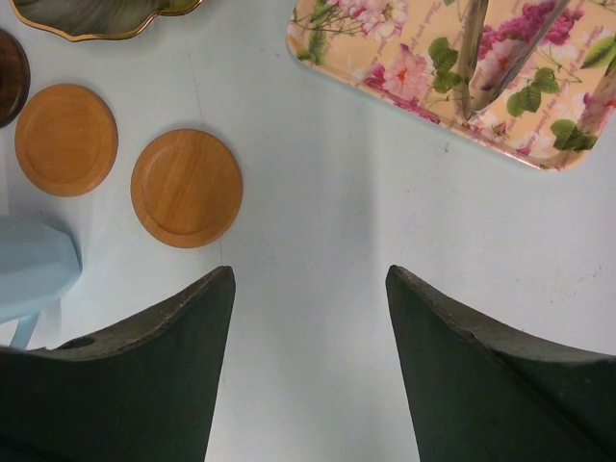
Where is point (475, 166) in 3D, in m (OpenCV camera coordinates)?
(0.111, -0.045, 0.254)

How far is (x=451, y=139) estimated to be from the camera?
0.256m

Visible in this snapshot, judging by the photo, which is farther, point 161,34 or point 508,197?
point 161,34

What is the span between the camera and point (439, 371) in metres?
0.090

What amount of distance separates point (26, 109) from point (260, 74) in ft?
0.644

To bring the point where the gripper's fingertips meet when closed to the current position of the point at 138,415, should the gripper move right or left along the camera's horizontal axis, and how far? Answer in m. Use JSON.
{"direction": "left", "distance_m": 0.031}

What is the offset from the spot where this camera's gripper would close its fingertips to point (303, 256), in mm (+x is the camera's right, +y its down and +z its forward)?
(-5, 0, 126)

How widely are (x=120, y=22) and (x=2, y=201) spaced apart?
0.184 m

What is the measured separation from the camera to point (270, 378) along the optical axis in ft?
0.928

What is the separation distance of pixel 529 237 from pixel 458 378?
209 millimetres

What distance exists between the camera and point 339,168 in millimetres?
269

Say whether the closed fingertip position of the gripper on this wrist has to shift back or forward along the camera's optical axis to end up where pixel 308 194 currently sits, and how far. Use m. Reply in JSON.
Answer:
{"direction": "forward", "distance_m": 0.123}

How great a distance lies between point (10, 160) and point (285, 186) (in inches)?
9.38

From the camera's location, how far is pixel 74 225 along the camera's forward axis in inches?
11.98

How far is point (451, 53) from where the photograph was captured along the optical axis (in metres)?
0.250

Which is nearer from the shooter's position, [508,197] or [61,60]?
[508,197]

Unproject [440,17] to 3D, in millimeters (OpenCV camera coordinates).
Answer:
(86, -145, 251)

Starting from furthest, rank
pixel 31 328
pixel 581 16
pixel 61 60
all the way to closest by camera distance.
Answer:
pixel 61 60 → pixel 31 328 → pixel 581 16

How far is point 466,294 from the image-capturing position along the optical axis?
0.258 m

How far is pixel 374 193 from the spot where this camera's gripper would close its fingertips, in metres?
0.132

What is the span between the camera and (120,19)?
10.41 inches

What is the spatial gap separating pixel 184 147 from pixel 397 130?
0.513ft

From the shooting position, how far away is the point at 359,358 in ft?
0.891

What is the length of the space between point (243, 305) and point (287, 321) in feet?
0.118

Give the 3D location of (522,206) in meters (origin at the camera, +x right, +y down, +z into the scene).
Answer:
(0.140, -0.018, 0.250)

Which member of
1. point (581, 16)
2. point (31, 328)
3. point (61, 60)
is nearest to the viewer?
point (581, 16)

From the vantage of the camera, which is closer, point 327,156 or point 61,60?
point 327,156
